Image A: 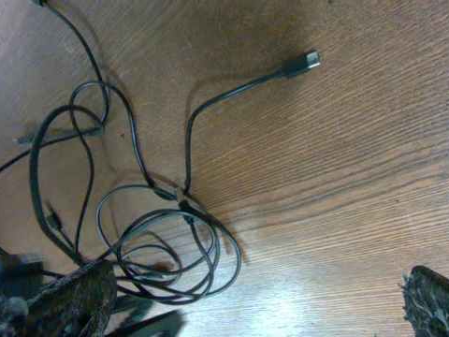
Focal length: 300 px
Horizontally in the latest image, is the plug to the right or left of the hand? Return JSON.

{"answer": "right"}

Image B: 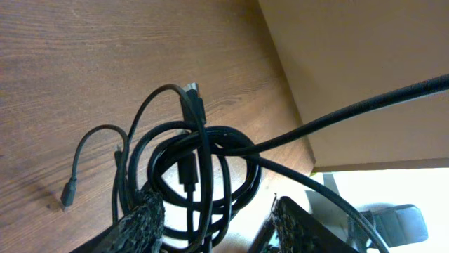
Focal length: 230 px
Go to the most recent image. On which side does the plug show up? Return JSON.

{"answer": "left"}

